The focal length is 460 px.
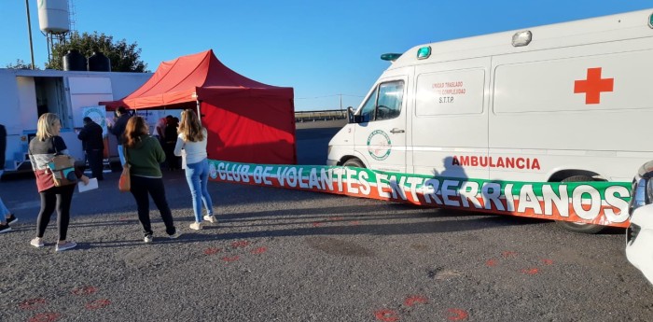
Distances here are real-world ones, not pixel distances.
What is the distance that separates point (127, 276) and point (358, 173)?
13.1 feet

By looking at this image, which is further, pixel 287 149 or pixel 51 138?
pixel 287 149

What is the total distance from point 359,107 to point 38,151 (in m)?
4.89

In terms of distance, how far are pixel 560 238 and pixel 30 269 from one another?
594cm

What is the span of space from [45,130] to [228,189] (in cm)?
438

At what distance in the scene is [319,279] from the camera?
434 cm

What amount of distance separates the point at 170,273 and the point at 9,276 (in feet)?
5.32

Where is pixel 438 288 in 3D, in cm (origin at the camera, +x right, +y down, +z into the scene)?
(100, 113, 407)

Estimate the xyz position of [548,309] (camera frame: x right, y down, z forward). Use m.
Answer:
(1.75, 1.17, 3.62)

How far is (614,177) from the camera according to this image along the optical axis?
5285 millimetres

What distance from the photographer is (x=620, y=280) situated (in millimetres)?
4133

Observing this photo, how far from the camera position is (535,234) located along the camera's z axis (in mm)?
5621

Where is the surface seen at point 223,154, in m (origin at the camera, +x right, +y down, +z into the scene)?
(-2.55, -0.16, 11.35)

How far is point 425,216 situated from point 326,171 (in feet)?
6.72

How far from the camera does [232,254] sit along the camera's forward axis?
16.9 ft

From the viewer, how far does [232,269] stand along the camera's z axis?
4.69 metres

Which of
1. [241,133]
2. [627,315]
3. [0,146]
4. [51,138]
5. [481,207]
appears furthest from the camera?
[241,133]

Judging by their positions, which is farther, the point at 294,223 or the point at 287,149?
the point at 287,149

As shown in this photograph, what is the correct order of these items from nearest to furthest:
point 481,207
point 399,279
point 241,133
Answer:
point 399,279 < point 481,207 < point 241,133

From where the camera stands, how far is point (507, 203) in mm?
5977

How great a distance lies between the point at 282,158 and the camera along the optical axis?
489 inches

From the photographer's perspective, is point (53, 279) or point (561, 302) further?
point (53, 279)

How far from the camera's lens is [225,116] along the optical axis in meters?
11.3
